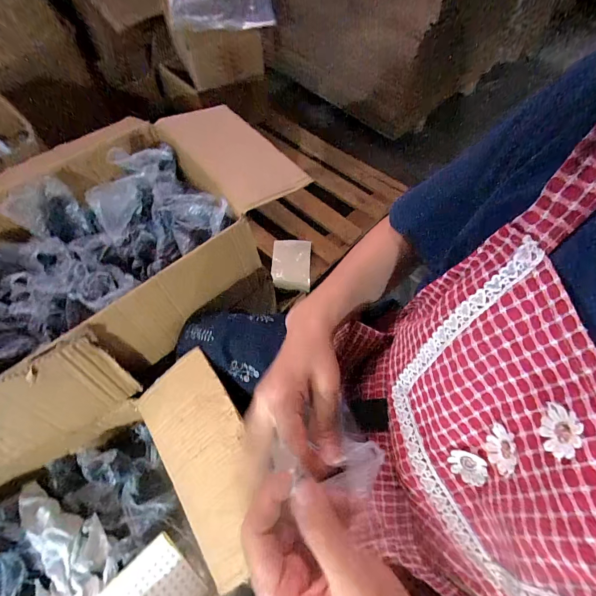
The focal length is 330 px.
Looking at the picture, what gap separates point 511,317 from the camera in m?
0.212

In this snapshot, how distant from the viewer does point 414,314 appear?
12.37 inches

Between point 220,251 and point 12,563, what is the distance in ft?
2.134

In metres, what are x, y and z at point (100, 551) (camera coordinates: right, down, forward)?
(-0.346, 0.442, 0.576)

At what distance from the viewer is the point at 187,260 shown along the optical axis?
586mm

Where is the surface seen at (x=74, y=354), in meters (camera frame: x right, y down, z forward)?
(-0.339, 0.086, 0.500)

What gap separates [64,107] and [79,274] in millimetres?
722

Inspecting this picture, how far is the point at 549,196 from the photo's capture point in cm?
19.8

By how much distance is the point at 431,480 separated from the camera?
0.813ft

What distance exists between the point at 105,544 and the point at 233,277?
52.7cm

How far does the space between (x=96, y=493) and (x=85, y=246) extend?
0.507m

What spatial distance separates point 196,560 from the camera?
55.6 centimetres

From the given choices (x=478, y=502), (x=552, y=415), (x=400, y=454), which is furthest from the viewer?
(x=400, y=454)

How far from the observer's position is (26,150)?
1147 millimetres

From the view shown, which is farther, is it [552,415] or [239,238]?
[239,238]

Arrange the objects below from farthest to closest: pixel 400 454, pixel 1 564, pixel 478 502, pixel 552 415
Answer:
pixel 1 564, pixel 400 454, pixel 478 502, pixel 552 415

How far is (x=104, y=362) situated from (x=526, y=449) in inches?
22.40

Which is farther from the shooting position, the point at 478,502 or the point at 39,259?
the point at 39,259

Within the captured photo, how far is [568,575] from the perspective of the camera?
16.6 centimetres

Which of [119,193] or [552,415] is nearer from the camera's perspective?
[552,415]

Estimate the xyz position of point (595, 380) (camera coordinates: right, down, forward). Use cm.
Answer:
(15.4, 4.3, 17.1)

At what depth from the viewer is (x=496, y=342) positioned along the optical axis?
0.218 meters

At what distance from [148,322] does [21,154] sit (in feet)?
3.475
